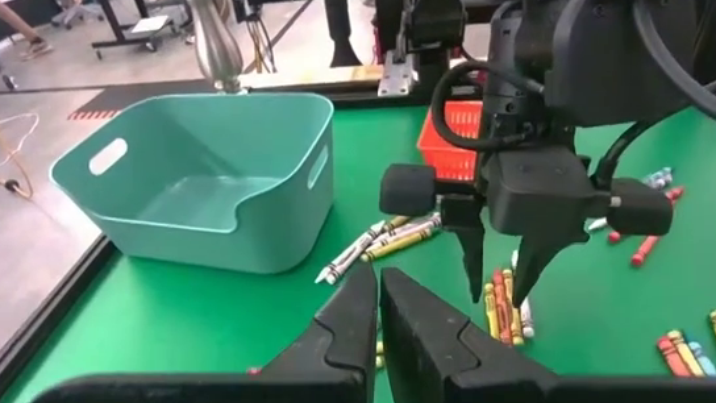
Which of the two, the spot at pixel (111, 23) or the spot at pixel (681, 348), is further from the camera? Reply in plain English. The spot at pixel (111, 23) sits farther back.
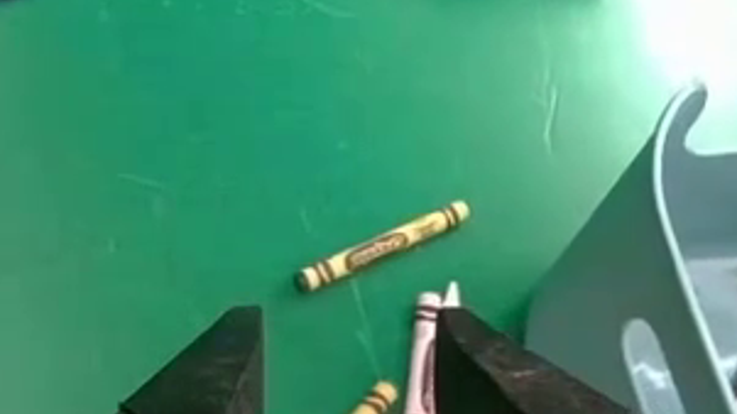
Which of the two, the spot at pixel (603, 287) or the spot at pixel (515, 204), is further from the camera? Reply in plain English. The spot at pixel (515, 204) sits farther back.
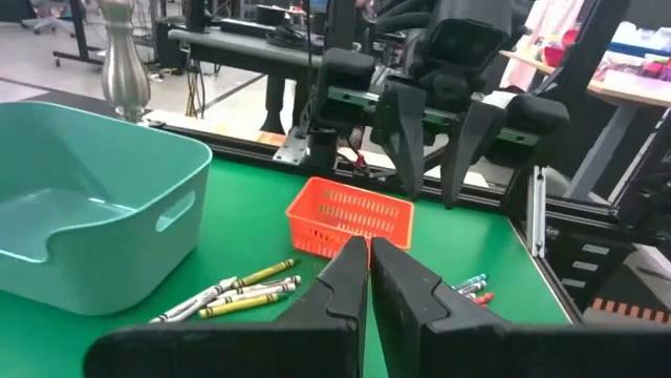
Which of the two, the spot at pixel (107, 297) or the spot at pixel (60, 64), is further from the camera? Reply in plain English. The spot at pixel (60, 64) sits farther back.
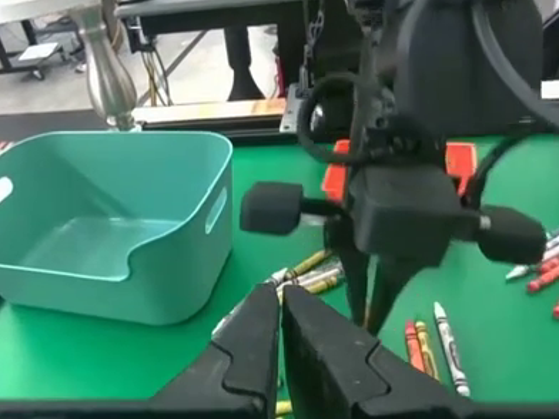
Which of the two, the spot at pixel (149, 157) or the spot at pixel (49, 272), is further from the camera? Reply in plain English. The spot at pixel (149, 157) sits farther back.
